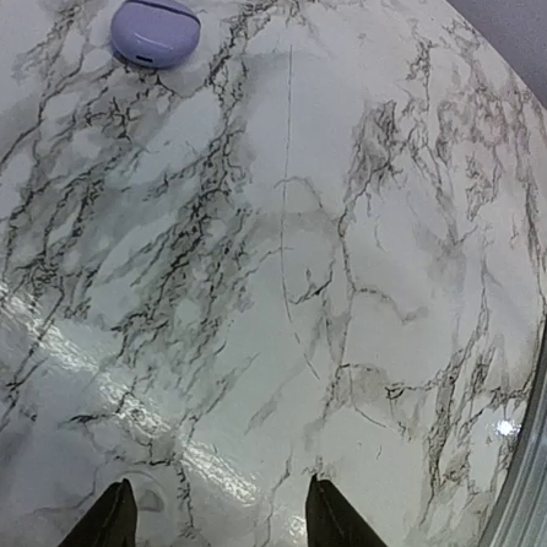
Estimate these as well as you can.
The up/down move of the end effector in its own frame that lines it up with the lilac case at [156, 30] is 131 millimeters up.
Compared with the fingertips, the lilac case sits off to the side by 33 millimeters to the left.
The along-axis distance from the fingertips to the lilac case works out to 161 millimeters.
